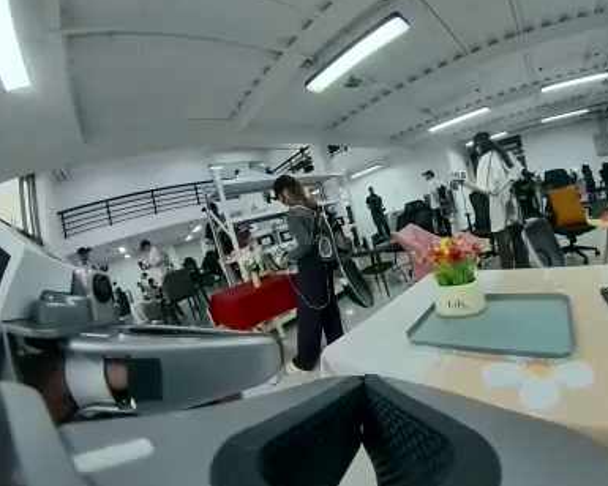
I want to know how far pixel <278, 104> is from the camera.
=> 323.9 centimetres
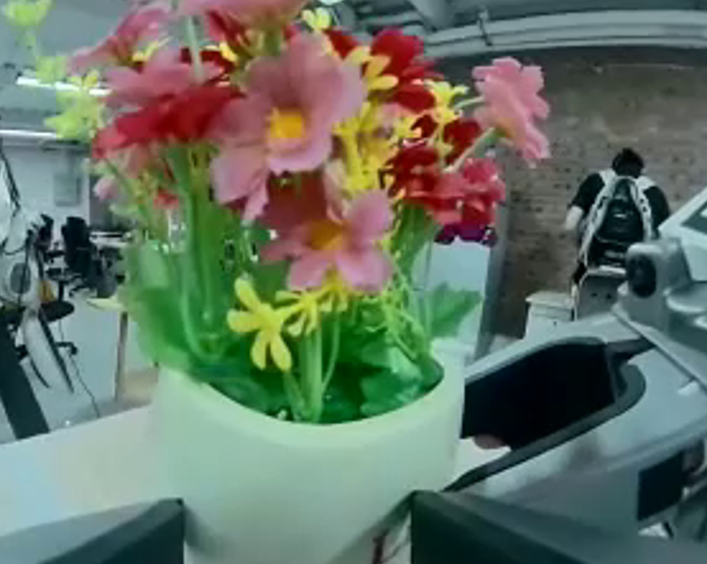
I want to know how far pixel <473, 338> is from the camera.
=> 244.7 centimetres
